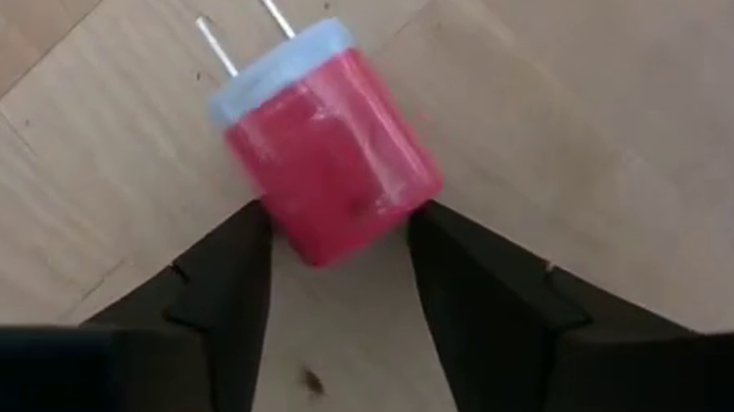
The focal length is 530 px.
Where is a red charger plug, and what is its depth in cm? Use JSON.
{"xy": [327, 160], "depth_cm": 8.7}
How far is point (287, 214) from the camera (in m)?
0.089
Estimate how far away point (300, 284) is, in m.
0.112
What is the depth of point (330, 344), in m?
0.111
